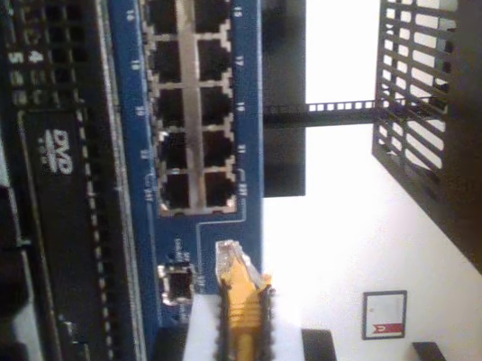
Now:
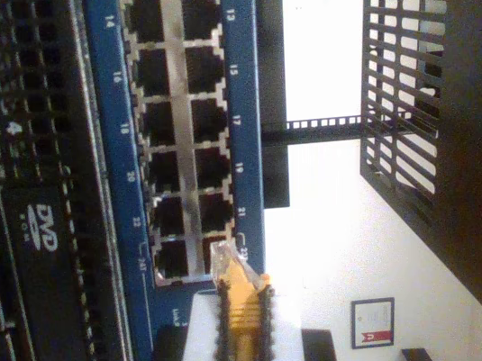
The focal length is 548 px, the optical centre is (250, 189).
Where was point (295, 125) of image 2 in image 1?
[312, 108]
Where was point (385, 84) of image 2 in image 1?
[400, 63]
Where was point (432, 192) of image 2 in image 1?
[439, 166]
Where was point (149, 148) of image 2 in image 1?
[157, 84]
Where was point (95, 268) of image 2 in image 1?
[105, 191]
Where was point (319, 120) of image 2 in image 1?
[335, 103]
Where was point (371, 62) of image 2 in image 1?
[387, 41]
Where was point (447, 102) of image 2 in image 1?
[456, 77]
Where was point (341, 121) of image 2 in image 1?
[358, 106]
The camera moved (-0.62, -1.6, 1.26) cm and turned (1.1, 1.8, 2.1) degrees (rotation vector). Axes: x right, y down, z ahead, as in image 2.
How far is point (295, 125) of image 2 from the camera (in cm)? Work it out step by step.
Same point in image 1: (312, 108)
Lens distortion: small
Without the rotation = (312, 108) rotated by (-1.1, -1.8, -2.1) degrees = (292, 117)
Shift in y = 117 - 125 = -8 px, too small to triangulate
Depth by eye ≈ 89.3 cm
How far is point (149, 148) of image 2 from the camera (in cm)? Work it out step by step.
Same point in image 1: (157, 84)
Lens distortion: small
Without the rotation = (157, 84) rotated by (-1.1, -1.8, -2.1) degrees = (136, 98)
Shift in y = 98 - 148 = -50 px
Pixels from centre = 98 - 189 = -91 px
Depth = (focal length * move down - pixels from centre * move ahead) / shift = (548 * (-1.6) - (-91) * 1.26) / (-50) = (-876.8 - (-114.66)) / (-50) = -762.14 / (-50) = 15.2 cm
